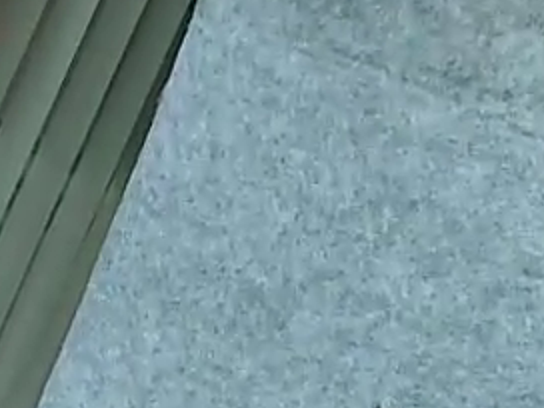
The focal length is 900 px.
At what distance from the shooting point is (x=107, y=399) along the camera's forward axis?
0.386 m

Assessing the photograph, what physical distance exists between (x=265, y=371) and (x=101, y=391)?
0.083 meters

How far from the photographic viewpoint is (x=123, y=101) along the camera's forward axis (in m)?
0.425

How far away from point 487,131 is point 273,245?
95 millimetres

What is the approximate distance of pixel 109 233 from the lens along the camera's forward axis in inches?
17.01

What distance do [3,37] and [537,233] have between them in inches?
8.79

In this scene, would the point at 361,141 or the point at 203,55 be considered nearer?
the point at 361,141

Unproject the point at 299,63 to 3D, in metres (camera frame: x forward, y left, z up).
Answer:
(0.368, -0.011, 0.056)

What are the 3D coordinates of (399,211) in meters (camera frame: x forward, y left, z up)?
(0.328, -0.046, -0.002)

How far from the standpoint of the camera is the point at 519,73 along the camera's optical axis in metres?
0.313

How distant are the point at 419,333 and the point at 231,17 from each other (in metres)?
0.161

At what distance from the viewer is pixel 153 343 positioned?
379mm

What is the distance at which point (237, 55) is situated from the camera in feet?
1.269

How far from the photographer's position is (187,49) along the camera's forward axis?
403 mm

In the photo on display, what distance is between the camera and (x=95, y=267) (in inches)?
17.13

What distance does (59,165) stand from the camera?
1.367 feet

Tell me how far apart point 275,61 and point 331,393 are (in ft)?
0.448

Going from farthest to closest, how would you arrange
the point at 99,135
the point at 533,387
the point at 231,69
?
the point at 99,135, the point at 231,69, the point at 533,387

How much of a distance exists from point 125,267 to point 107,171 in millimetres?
54

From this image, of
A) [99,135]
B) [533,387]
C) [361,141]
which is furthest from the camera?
[99,135]

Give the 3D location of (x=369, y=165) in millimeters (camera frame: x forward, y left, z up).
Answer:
(340, -36, 15)
